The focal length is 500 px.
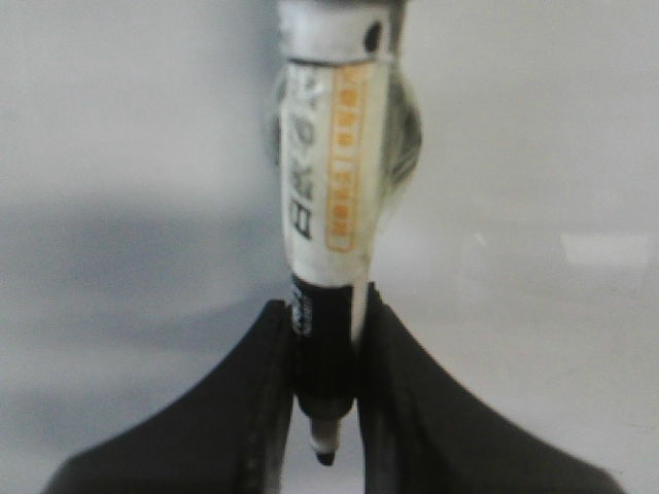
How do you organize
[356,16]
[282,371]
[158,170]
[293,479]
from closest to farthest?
[356,16] < [282,371] < [158,170] < [293,479]

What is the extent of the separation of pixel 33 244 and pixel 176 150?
0.050 metres

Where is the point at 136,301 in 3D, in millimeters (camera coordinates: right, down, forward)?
(-53, 21, 138)

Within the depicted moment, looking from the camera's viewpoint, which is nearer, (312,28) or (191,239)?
(312,28)

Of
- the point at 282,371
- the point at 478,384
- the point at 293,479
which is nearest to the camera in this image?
the point at 282,371

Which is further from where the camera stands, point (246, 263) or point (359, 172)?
point (246, 263)

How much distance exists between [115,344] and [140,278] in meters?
0.030

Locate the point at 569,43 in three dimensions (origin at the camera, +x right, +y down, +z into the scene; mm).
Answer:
(44, -33, 94)

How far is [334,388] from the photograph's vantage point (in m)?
0.109

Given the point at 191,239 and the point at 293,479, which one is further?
the point at 293,479

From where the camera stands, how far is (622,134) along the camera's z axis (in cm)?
10.3

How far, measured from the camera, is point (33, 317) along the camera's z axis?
0.145 meters

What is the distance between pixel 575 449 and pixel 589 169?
0.105 metres

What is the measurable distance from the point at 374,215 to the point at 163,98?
0.164 ft

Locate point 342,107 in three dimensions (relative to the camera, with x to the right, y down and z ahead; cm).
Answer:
(0.2, -1.8, 7.9)

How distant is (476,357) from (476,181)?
0.058 m

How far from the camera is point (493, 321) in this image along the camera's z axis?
0.135 metres

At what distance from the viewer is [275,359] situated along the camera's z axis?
0.091m

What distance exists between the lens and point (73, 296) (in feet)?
0.455

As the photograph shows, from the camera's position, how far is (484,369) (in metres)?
0.147

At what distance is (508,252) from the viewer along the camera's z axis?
12.2 cm

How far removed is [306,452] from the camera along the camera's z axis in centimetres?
17.5

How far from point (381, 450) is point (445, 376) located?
0.054 ft
